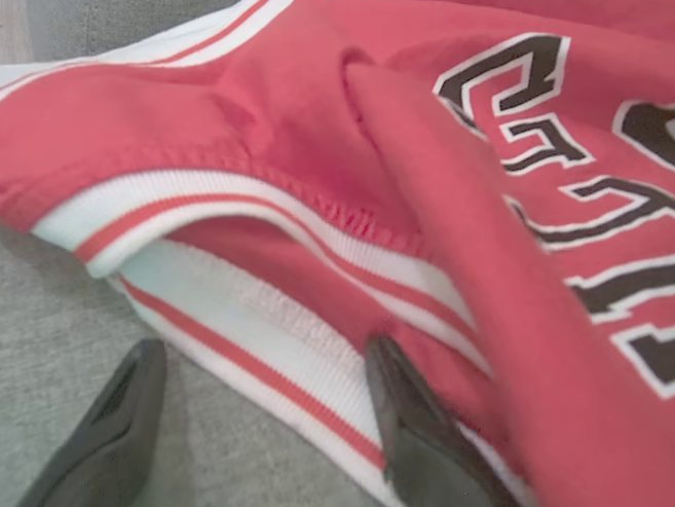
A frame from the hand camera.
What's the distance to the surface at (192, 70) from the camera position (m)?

0.16

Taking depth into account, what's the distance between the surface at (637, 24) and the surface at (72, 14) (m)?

0.30

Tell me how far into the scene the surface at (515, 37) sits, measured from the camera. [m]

0.17

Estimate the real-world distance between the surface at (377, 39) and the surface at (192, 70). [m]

0.06

